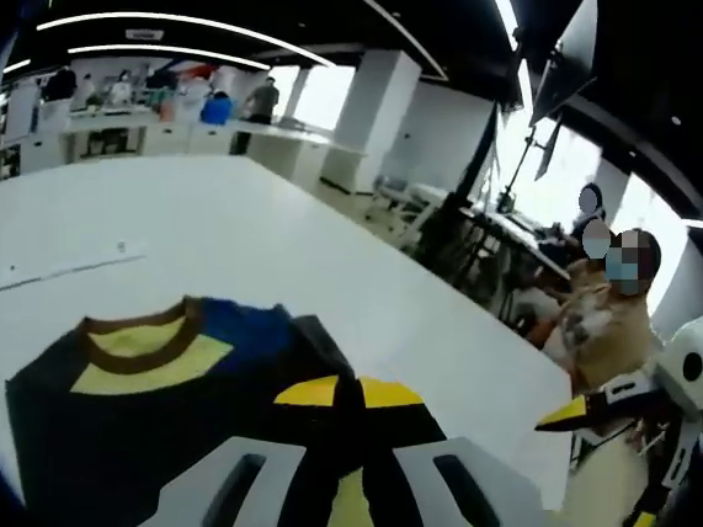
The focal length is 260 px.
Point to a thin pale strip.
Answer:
(65, 271)

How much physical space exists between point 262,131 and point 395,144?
9.839 feet

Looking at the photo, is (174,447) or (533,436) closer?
(174,447)

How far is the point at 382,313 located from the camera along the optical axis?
0.33 meters

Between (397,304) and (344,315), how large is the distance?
0.303 feet

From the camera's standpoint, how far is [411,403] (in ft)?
0.28

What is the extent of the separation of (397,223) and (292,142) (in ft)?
5.03

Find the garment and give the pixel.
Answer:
(126, 409)

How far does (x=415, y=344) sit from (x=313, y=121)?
5597mm

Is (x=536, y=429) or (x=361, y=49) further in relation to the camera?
(x=361, y=49)

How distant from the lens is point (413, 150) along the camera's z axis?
4420 mm

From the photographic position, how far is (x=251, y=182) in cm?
61.9

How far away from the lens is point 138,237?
0.28 m

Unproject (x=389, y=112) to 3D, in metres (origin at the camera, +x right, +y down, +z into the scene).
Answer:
(0.629, -2.458, 3.732)

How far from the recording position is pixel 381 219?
10.514 ft

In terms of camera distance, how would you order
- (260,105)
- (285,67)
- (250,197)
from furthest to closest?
(285,67)
(260,105)
(250,197)

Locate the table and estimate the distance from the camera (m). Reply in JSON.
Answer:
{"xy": [250, 225], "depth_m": 0.418}

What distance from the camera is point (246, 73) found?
184.41 inches

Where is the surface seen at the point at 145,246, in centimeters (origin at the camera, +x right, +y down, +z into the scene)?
(-27.2, -2.4, 26.8)

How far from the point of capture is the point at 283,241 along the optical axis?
408mm
